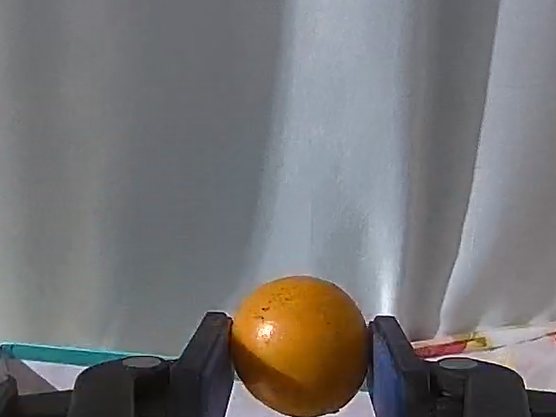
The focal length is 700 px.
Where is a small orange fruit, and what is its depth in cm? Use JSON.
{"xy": [299, 343], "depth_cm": 12.0}
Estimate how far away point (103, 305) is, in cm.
46.5
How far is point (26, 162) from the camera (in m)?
0.400
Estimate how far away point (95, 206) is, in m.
0.430
